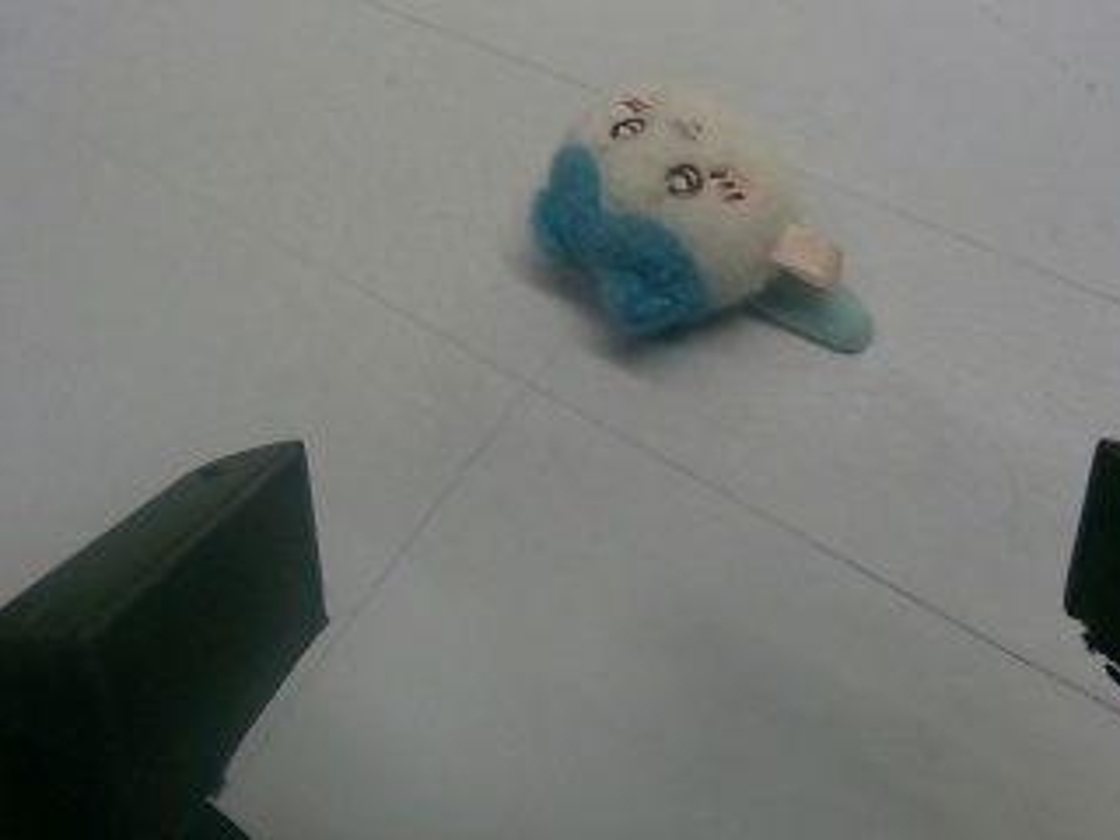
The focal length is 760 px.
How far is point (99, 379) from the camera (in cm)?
19.5
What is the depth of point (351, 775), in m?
0.15
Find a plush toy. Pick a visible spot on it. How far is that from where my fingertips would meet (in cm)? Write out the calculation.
Where the fingertips would meet: at (681, 463), depth: about 11.2 cm
Plush toy: at (677, 208), depth: about 16.7 cm
Forward = object depth - fingertip depth = 16.7 - 11.2 = 5.5 cm
Right of the fingertips: about 0.3 cm
Down from the fingertips: about -5.3 cm
Distance = sqrt(forward^2 + right^2 + down^2) = sqrt(5.5^2 + 0.3^2 + (-5.3)^2) = 7.6 cm
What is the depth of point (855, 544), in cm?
16.3
